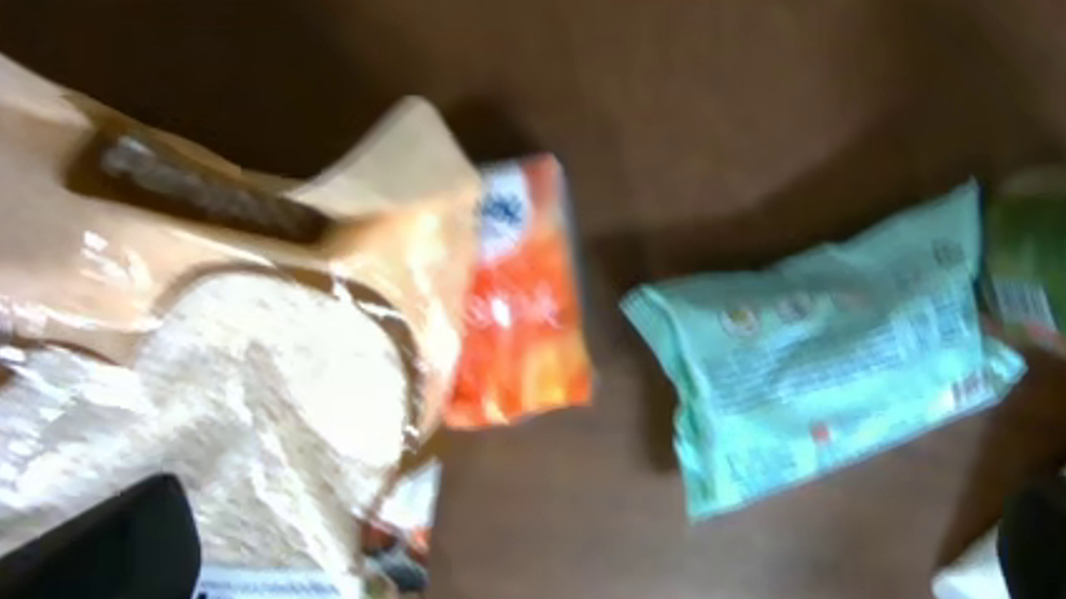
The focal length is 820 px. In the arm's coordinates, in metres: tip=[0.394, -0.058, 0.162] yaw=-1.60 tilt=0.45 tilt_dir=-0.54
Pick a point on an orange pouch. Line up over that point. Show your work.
Orange pouch: pixel (527, 362)
Spot straight below the gripper: (485, 312)
Offset right in the picture ≈ 0.012 m
Offset up in the picture ≈ -0.016 m
Picture right, in the arm's axes = (cos(yaw), sin(yaw)) = (cos(-1.60), sin(-1.60)) = (-0.029, -1.000)
Picture up, in the arm's axes = (-sin(yaw), cos(yaw)) = (1.000, -0.029)
Move = offset right × picture right + offset up × picture up = 0.012 × (-0.029, -1.000) + (-0.016) × (1.000, -0.029) = (-0.016, -0.012) m
Target = tip + move = (0.394, -0.058) + (-0.016, -0.012) = (0.378, -0.070) m
Length of the move = √((-0.016)² + (-0.012)²) = 0.02000 m
Already lined up (within 0.02 m)? 0.02000 ≥ 0.02, so no
